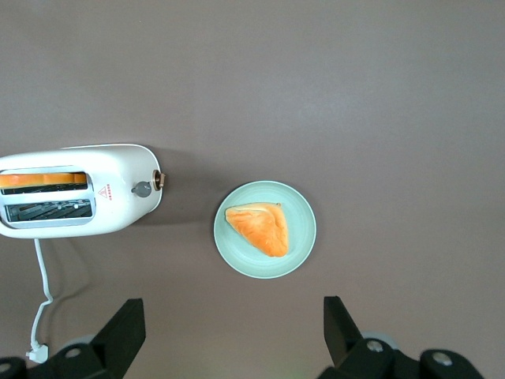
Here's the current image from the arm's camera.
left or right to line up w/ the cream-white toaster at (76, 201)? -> That's left.
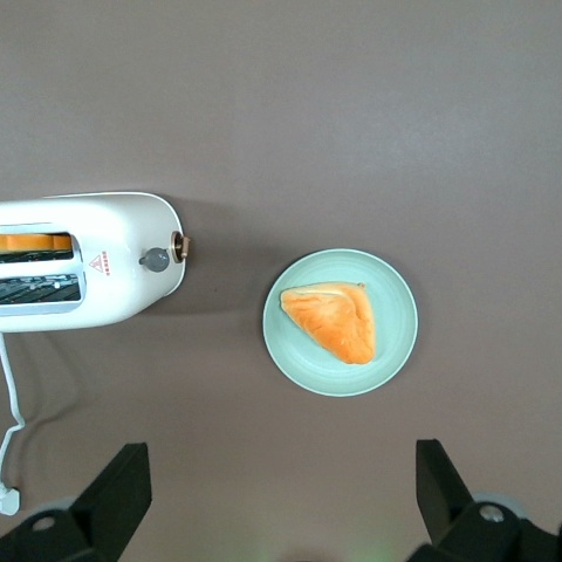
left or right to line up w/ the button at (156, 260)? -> That's left.
